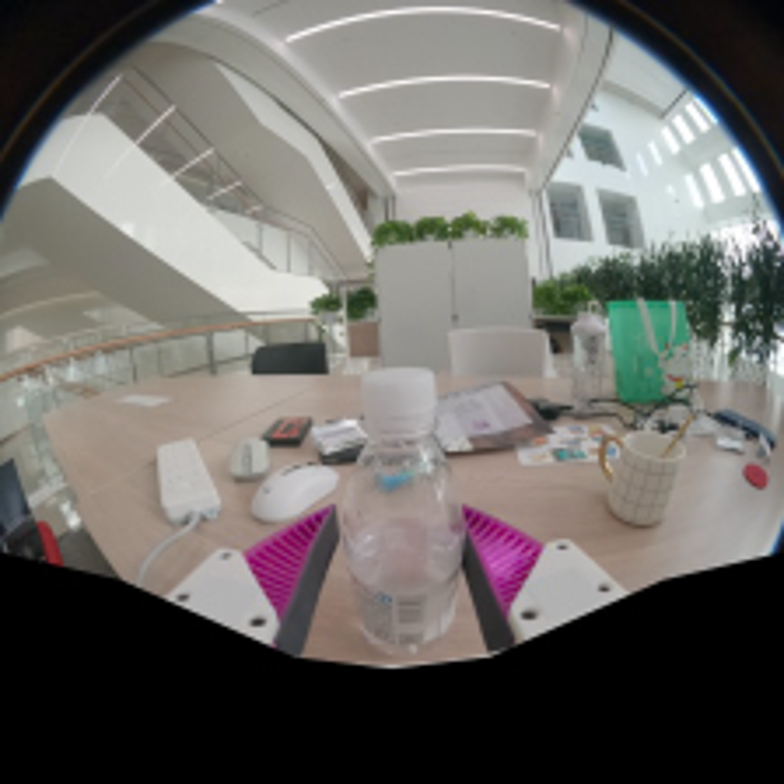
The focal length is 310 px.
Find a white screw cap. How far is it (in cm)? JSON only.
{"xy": [400, 400], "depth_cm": 11.6}
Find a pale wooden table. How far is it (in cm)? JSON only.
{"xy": [141, 428], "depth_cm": 59.5}
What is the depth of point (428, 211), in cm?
654.4
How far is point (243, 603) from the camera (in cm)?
6.3
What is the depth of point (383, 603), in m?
0.114
